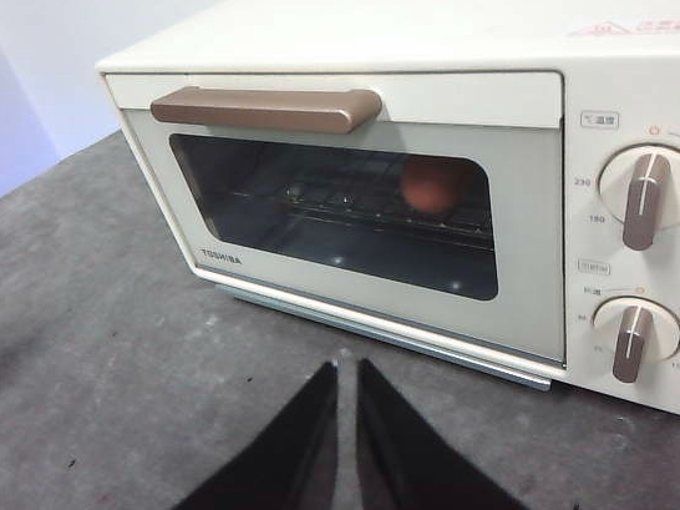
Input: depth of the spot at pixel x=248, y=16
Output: 371 mm
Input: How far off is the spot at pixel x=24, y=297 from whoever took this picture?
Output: 548 mm
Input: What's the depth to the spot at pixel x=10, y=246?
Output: 645 mm
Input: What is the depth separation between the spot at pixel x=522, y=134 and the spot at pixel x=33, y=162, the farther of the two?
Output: 798 mm
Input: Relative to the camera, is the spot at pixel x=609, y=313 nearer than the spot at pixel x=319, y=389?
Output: no
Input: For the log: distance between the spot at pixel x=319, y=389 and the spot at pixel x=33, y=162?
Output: 1092 mm
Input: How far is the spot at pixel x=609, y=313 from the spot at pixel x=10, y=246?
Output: 632 mm
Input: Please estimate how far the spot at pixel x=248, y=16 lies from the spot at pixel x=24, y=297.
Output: 362 mm
